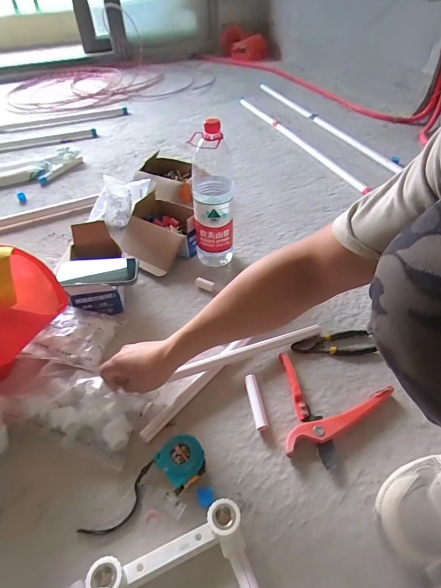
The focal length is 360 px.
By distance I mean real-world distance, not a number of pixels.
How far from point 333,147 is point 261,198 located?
1.442ft

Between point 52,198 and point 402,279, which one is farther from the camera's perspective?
point 52,198

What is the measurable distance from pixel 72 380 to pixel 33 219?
24.11 inches

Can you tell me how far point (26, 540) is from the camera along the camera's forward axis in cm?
48.2

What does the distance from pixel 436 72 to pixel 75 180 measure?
4.523ft

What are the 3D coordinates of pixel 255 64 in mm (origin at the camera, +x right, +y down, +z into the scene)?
(206, -1334, 2093)

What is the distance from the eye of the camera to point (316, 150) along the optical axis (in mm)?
1310

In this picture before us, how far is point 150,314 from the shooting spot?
2.502 feet

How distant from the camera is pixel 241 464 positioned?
0.542 metres

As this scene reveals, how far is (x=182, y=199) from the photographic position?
1066mm

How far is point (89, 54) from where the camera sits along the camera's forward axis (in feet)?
6.939

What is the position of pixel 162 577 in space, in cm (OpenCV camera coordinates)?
(-7.1, 34.8, 44.3)

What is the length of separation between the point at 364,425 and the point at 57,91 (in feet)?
6.393

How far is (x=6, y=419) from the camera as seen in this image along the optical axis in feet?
1.826

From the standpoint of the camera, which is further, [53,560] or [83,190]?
[83,190]

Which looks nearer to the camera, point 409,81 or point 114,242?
point 114,242

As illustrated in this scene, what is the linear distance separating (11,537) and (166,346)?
326 millimetres

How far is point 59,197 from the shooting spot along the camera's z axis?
1.142 m

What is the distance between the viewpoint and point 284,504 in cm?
50.0

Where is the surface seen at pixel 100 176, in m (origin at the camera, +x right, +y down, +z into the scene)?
(-0.397, -0.390, 1.195)

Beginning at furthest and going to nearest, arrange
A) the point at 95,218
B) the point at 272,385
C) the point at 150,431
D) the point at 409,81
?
the point at 409,81
the point at 95,218
the point at 272,385
the point at 150,431

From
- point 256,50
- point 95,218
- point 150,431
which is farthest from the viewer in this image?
point 256,50

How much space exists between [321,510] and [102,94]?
1980mm
